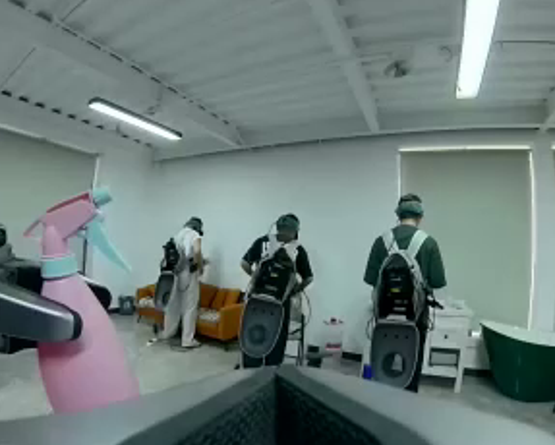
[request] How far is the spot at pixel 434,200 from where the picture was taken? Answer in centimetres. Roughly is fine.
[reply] I'd estimate 305 centimetres.
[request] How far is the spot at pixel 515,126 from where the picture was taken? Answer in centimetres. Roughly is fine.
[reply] I'd estimate 244 centimetres.
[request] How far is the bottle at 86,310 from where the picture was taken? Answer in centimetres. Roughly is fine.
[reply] I'd estimate 21 centimetres.
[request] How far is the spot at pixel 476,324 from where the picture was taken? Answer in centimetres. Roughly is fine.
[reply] I'd estimate 271 centimetres.
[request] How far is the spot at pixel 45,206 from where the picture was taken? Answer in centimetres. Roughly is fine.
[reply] I'd estimate 345 centimetres.
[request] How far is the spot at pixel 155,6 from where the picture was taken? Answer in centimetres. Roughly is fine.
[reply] I'd estimate 161 centimetres.
